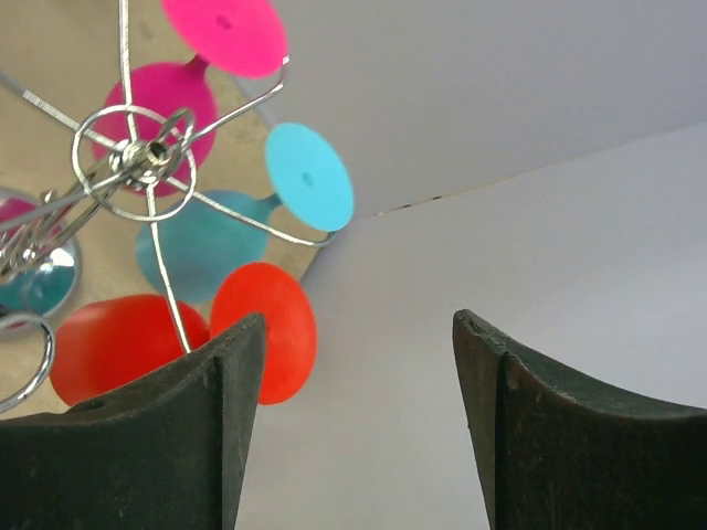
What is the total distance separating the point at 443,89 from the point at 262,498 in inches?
22.08

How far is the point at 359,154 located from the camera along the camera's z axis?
71.9 centimetres

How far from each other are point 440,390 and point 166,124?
36.8cm

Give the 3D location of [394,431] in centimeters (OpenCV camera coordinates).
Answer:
(3.5, 16.7, 45.1)

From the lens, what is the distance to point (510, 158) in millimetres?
631

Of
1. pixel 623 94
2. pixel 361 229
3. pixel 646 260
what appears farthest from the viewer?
pixel 361 229

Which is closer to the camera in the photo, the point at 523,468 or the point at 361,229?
the point at 523,468

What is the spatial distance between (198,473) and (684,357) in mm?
393

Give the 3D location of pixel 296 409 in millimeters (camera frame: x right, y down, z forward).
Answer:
(-83, 178, 556)

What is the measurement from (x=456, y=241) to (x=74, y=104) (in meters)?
0.502

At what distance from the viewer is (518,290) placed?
19.33 inches

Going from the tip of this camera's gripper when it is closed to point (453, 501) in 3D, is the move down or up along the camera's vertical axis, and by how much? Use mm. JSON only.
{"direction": "down", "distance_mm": 182}

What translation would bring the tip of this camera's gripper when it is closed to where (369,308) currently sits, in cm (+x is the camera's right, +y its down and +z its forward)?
(1.3, 3.8, 47.2)

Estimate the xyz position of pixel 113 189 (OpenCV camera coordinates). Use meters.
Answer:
(-0.120, -0.040, 0.208)

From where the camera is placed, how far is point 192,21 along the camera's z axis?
0.231 meters

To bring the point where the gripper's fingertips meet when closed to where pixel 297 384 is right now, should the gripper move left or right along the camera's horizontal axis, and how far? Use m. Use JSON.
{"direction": "left", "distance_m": 0.034}

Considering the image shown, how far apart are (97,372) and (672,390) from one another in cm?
41.3

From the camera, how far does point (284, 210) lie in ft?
2.341

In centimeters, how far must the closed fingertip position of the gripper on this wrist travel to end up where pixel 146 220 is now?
12.8

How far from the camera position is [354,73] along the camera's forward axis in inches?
24.22

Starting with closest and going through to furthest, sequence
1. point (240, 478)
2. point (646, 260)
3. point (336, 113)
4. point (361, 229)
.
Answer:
point (240, 478) < point (646, 260) < point (336, 113) < point (361, 229)

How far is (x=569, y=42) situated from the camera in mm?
496

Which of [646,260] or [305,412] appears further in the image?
[305,412]

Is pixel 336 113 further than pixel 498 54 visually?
Yes

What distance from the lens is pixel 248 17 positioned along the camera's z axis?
25.4 cm

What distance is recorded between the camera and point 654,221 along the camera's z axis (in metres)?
0.453

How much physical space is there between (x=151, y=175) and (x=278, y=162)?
0.257ft
